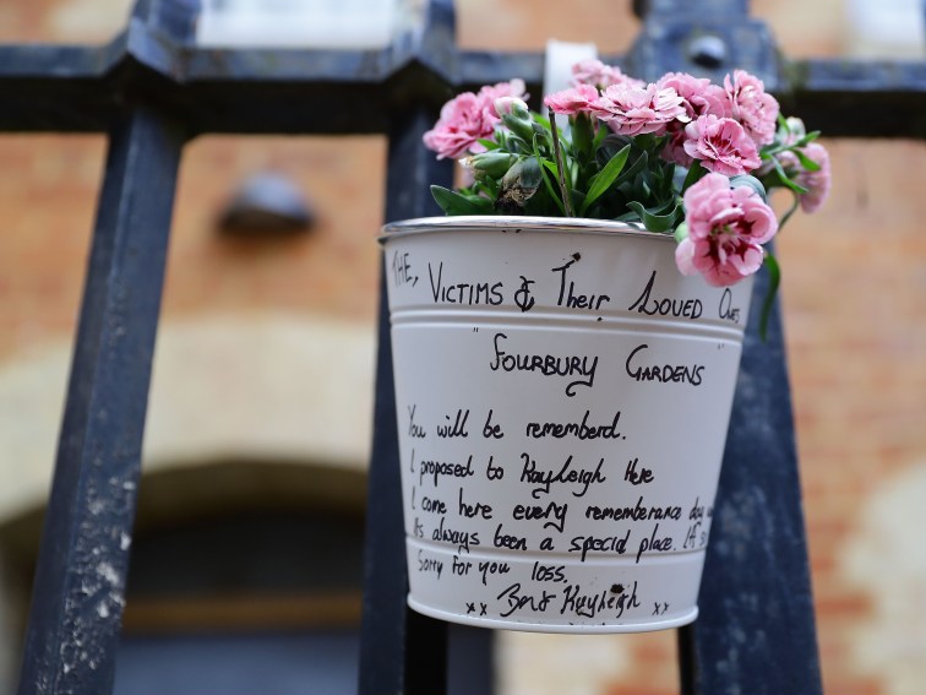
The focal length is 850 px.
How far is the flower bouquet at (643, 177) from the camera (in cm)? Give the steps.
Opposite edges: (423, 136), (779, 267)
Physical size: about 22.6 cm
Size in the image = sqrt((779 - 423)^2 + (267 - 136)^2) = 379 px
Distance from the camera = focal length * physical size / size in the image = 850 * 22.6 / 379 = 50.7 cm
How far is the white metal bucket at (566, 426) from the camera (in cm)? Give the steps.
Opposite edges: (566, 219), (566, 633)
Physical size: about 23.8 cm
Size in the image = 633 - 219 = 414 px
Distance from the camera = focal length * physical size / size in the image = 850 * 23.8 / 414 = 48.9 cm
